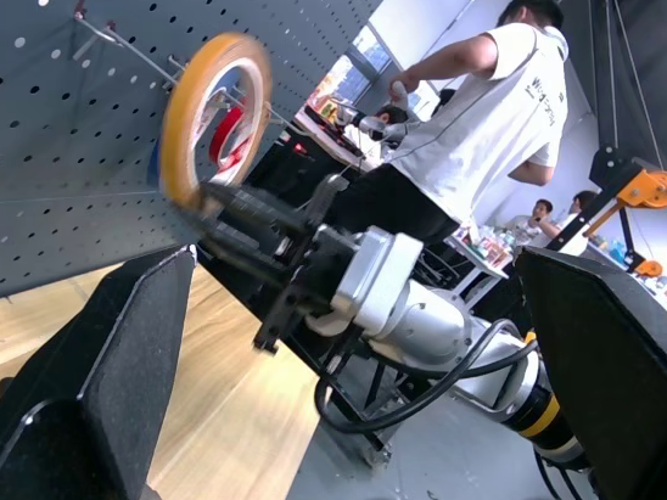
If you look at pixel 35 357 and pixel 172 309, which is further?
pixel 172 309

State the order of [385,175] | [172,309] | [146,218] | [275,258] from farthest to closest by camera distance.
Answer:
[385,175] > [146,218] > [275,258] > [172,309]

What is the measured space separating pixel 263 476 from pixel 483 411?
0.190 meters

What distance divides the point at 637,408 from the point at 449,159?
4.372 feet

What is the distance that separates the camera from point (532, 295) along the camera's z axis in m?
0.104

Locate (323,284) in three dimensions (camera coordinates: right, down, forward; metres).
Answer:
(-0.006, 0.020, 0.291)

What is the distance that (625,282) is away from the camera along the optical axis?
3.13 inches

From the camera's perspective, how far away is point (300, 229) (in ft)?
0.957

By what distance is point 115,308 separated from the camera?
70mm

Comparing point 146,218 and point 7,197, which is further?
point 146,218

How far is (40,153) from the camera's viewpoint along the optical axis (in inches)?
11.85

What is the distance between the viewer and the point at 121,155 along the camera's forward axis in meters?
0.381

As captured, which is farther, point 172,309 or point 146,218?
point 146,218

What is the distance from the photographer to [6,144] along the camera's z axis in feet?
0.886

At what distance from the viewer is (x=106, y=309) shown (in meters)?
0.070

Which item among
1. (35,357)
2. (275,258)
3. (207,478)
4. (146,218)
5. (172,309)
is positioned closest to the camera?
(35,357)

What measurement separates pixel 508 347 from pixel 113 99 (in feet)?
1.073

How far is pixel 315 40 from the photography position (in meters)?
0.560

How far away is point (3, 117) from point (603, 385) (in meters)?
0.301

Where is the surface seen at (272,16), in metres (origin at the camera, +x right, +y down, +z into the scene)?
(-0.056, -0.215, 0.432)

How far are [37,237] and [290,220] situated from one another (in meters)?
0.218

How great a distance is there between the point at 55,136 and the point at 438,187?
1166mm

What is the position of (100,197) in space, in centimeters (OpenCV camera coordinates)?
(-20.0, -4.5, 40.4)
